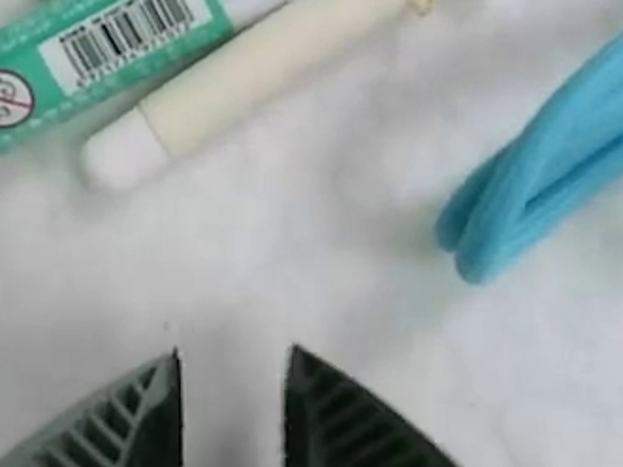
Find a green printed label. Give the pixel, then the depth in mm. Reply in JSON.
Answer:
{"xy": [74, 63], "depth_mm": 138}

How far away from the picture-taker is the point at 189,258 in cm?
14.6

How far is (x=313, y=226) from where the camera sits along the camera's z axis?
0.145 metres

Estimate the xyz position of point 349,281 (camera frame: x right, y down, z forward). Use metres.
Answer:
(0.006, 0.008, 0.143)

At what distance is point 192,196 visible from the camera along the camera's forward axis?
5.82 inches

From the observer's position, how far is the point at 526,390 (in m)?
0.138

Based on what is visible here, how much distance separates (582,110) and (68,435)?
0.084m

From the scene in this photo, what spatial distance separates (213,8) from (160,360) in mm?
58

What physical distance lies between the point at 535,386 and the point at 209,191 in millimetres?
62

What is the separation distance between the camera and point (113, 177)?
0.144m

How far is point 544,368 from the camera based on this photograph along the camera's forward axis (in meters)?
0.139

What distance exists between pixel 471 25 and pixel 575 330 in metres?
0.053

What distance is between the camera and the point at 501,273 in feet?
0.464

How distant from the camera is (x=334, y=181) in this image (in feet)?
0.479

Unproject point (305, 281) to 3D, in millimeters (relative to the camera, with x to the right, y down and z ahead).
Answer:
(-1, 8, 144)
